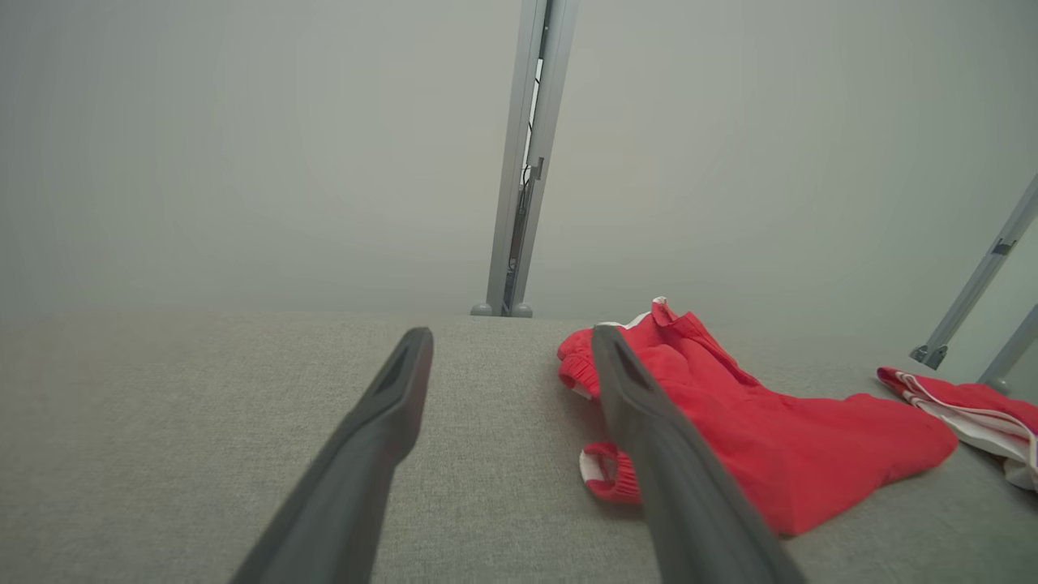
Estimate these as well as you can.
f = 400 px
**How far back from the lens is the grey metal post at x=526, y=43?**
approx. 538 mm

